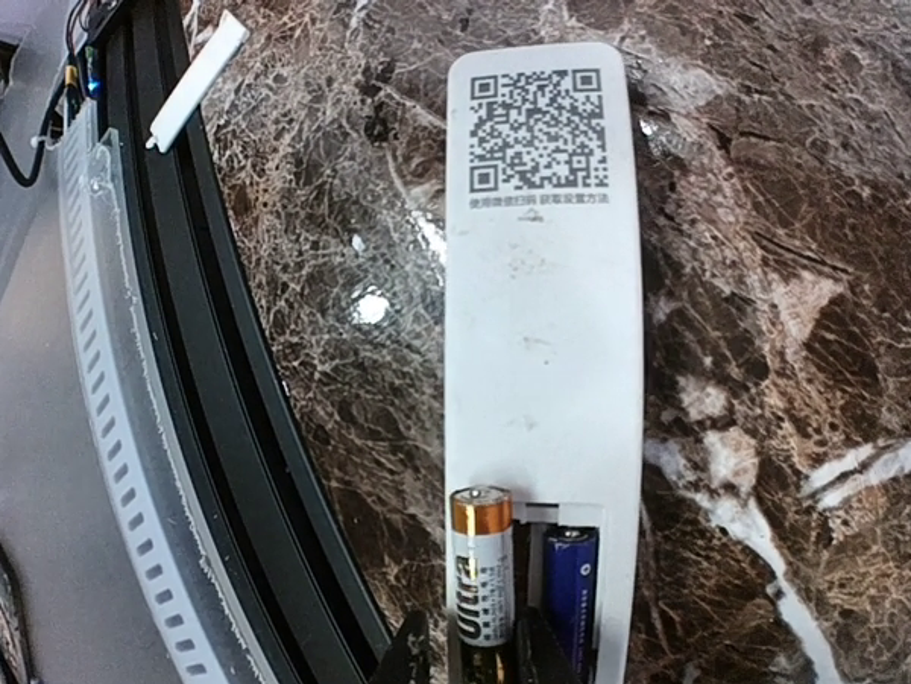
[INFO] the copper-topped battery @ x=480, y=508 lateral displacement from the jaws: Right 0.001 metres.
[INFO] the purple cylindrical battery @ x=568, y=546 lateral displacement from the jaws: Right 0.016 metres.
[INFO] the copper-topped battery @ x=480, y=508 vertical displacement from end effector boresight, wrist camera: Up 0.032 metres.
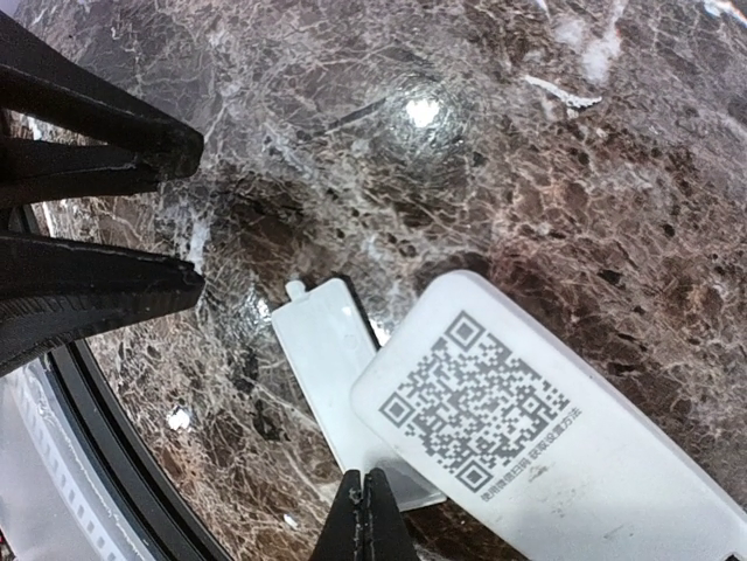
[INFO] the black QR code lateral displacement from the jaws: Right 0.019 metres.
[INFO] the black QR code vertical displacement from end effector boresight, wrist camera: Up 0.040 metres.
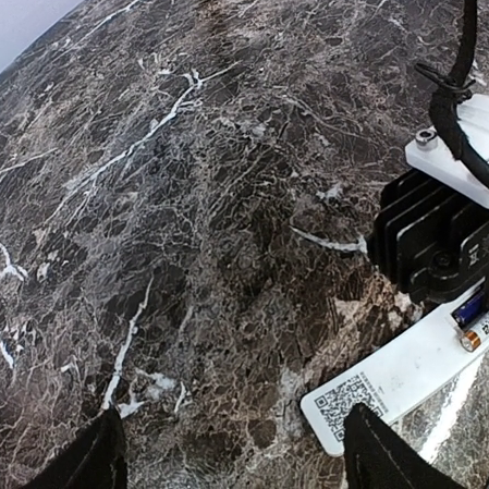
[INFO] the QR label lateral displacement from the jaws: Right 0.050 metres.
